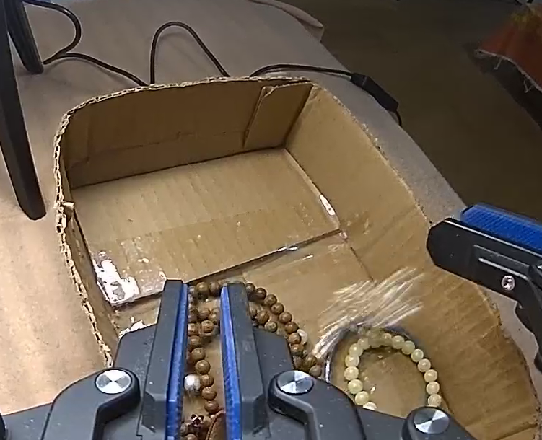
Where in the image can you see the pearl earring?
[193, 382]

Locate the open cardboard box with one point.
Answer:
[172,103]

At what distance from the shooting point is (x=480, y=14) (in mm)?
1841

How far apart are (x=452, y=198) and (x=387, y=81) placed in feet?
2.682

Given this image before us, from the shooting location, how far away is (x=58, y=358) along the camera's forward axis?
190 mm

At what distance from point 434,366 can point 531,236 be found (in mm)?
119

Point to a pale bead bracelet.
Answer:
[388,363]

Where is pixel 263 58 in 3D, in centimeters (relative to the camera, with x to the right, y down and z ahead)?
(-0.4, -14.6, 38.6)

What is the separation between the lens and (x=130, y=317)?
20.9cm

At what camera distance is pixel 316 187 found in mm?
299

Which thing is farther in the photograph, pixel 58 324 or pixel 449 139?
pixel 449 139

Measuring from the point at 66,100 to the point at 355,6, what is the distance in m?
1.305

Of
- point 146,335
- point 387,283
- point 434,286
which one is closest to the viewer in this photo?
point 146,335

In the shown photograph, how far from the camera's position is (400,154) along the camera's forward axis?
375mm

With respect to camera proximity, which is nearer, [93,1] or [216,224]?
[216,224]

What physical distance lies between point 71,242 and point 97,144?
0.080 meters

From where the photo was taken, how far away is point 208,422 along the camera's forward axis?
0.596 ft

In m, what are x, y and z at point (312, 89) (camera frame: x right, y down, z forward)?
(0.028, -0.084, 0.278)

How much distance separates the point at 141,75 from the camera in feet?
1.050

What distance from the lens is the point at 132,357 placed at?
88 millimetres

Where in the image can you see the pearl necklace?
(431, 376)

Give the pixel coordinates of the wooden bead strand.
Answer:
[273,305]
